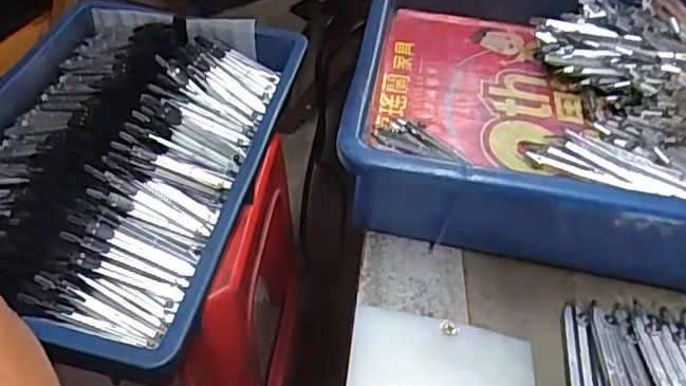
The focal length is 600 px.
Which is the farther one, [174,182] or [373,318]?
[174,182]

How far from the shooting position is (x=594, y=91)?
0.460 metres

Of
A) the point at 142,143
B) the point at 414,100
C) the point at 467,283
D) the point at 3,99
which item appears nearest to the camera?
the point at 467,283

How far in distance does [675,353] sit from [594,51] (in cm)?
23.5

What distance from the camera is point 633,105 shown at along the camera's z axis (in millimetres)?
438

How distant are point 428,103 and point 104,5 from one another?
41.7 centimetres

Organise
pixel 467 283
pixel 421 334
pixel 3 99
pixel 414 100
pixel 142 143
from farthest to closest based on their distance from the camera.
pixel 3 99 → pixel 142 143 → pixel 414 100 → pixel 467 283 → pixel 421 334

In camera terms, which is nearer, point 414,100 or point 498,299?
point 498,299

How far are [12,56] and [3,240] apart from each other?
0.641 metres

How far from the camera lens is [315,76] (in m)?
1.100

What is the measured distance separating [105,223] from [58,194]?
0.162 ft

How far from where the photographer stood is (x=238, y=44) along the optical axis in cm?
66.0

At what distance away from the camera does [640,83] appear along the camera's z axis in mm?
437

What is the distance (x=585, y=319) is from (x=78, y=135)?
0.436m

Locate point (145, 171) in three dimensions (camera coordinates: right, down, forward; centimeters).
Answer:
(-17.1, -1.8, 50.8)

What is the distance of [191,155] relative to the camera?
53.9cm

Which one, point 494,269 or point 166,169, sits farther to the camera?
point 166,169

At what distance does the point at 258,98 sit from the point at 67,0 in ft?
1.917

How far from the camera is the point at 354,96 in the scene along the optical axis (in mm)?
344

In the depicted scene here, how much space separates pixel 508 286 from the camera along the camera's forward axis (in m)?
0.362

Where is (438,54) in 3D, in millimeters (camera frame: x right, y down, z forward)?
(75, -111, 490)

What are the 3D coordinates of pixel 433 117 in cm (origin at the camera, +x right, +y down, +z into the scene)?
(6.5, -5.4, 44.3)

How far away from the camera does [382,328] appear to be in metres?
0.323
